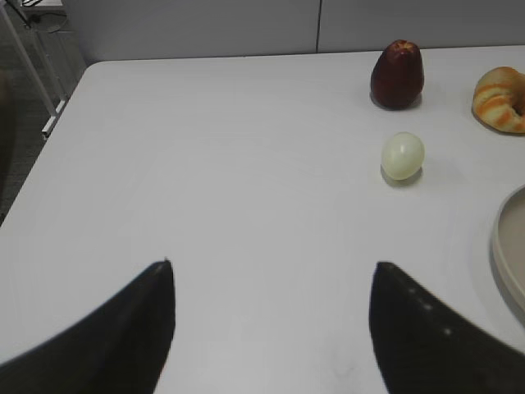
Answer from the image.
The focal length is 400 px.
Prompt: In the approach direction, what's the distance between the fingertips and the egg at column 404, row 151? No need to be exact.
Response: About 32 cm, forward only.

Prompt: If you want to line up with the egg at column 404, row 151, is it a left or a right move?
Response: Right, as far as I can tell.

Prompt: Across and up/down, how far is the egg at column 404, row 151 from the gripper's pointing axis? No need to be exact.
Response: Go 15 cm to the right and 5 cm down.

